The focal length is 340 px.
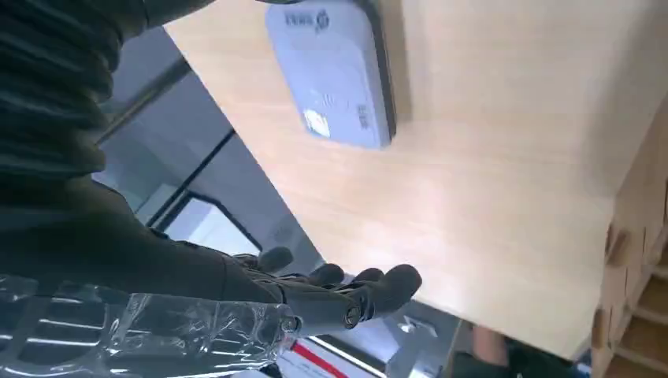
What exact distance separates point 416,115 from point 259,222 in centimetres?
320.5

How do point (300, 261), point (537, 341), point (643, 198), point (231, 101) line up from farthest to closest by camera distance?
point (300, 261) > point (537, 341) > point (231, 101) > point (643, 198)

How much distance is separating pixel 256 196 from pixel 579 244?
8.745ft

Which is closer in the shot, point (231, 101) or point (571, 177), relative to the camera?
point (571, 177)

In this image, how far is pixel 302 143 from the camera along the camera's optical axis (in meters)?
0.397

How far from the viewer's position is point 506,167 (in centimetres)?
27.7

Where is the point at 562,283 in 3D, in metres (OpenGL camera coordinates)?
(0.248, -0.100, -0.366)

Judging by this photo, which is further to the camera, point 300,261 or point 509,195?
point 300,261

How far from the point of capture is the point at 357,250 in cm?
58.1

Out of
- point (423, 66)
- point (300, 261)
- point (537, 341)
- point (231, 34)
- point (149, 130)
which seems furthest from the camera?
point (149, 130)

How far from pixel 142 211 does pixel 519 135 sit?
4062 mm

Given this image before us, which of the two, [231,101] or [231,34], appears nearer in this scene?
[231,34]

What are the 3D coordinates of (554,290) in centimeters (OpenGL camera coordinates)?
(24.9, -11.1, -38.2)

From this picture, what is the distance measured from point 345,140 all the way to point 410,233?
0.632 ft

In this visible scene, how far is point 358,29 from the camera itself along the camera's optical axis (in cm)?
21.5

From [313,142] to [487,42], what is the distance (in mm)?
216

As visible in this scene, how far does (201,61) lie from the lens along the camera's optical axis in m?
0.364

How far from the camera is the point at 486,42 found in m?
0.208

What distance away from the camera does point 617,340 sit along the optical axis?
0.167 meters

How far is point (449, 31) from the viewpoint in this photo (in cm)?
21.4

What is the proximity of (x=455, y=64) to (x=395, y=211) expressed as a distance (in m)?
0.220

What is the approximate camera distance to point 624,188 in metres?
0.230

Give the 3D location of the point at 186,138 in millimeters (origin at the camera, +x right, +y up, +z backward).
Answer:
(-1138, 415, -2604)
